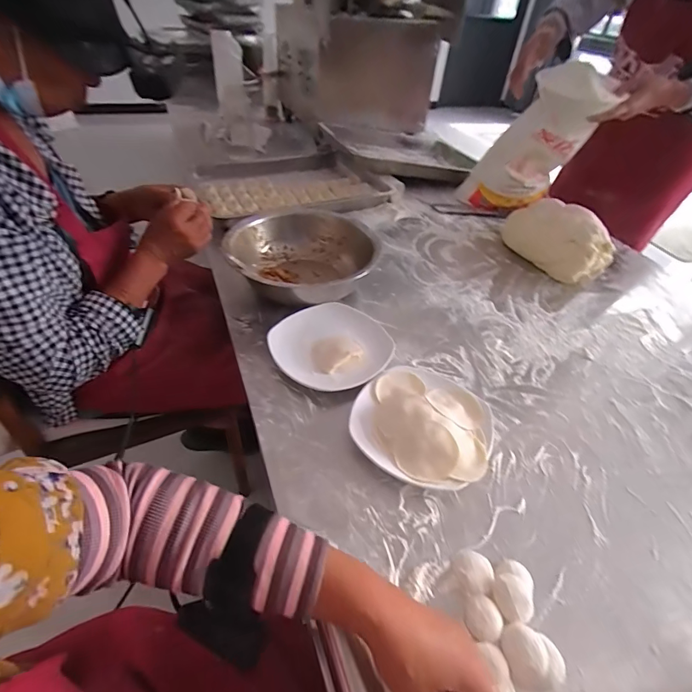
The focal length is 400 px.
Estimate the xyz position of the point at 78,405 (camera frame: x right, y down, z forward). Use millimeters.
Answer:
(-431, 96, 638)

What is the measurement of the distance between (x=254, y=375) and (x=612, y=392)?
0.555 metres

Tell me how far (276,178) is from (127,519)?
1.017 meters

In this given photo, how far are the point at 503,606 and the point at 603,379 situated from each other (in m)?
0.416

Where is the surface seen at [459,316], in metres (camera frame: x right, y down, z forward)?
(0.208, -0.055, 0.729)

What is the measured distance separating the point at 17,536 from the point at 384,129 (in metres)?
1.428

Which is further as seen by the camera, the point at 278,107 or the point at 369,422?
the point at 278,107

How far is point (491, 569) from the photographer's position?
1.347ft

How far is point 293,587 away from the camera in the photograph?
294mm

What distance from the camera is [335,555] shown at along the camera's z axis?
313 millimetres

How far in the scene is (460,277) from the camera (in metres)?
0.825

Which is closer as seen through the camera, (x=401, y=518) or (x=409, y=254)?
(x=401, y=518)

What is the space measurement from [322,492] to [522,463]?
0.261 metres

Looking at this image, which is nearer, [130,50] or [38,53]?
[38,53]

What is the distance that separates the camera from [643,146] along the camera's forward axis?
985mm

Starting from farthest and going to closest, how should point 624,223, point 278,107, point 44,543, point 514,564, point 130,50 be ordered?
point 278,107
point 624,223
point 130,50
point 514,564
point 44,543

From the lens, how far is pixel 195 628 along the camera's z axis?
0.319 m

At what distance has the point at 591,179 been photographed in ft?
3.637

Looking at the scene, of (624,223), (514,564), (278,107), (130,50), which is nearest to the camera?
(514,564)

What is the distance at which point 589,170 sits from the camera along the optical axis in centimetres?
110.0

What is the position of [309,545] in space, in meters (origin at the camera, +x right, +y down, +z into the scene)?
(-0.029, 0.155, 0.310)

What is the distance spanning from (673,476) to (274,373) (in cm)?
55.6

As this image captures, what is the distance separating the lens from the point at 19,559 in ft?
0.751
